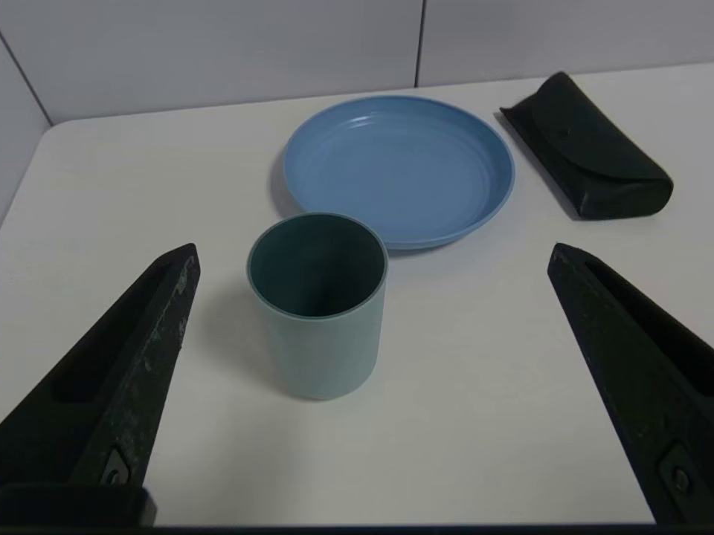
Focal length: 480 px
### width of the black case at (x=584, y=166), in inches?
2.8 inches

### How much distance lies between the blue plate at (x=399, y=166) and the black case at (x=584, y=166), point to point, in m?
0.154 metres

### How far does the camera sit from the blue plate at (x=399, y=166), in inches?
17.4 inches

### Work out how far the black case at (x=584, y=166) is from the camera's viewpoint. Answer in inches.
15.5 inches

